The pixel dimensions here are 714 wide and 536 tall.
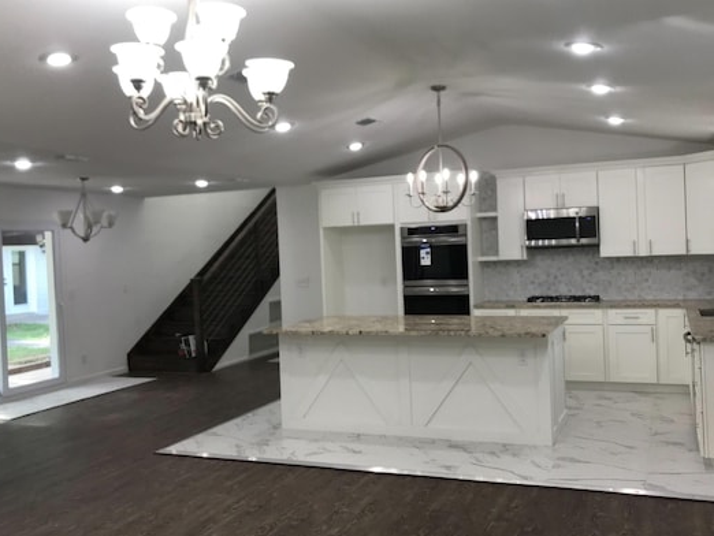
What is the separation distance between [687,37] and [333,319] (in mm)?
3721

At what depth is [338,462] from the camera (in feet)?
16.2

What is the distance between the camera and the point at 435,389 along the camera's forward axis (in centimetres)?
538

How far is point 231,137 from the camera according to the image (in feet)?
19.8

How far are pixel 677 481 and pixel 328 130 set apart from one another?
4116 mm

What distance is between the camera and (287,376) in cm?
588

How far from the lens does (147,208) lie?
33.1 ft

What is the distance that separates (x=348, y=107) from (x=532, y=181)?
2.48m

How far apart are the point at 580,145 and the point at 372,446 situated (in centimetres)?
417

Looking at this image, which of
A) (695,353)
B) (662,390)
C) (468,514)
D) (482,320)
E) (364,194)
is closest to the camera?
(468,514)

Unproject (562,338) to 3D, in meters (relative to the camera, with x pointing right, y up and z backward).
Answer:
(1.76, -0.60, -5.85)

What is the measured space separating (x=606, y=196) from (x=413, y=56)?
3.25 metres

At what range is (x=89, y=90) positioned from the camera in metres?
4.22

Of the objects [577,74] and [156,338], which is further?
[156,338]

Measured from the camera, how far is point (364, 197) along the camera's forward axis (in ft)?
26.5

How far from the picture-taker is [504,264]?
25.7 ft

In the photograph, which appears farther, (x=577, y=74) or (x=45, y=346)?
(x=45, y=346)

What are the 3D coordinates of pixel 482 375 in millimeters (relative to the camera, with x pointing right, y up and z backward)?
(953, -817, -5224)

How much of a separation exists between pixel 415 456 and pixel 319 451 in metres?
0.74

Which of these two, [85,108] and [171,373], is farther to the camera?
[171,373]

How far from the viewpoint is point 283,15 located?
11.8 ft

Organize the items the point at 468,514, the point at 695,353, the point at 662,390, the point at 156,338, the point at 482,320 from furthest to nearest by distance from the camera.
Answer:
the point at 156,338 > the point at 662,390 > the point at 482,320 > the point at 695,353 > the point at 468,514

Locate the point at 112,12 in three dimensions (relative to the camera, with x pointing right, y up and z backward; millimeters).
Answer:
(-1131, 1183, -3210)
